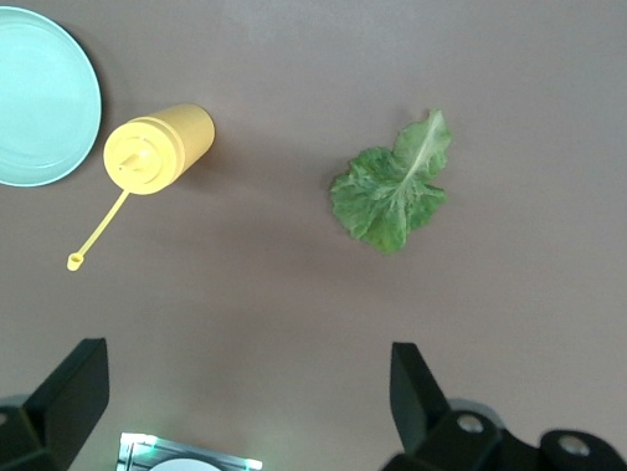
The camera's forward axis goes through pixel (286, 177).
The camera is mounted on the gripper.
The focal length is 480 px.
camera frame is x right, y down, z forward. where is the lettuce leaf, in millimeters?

111, 25, 545

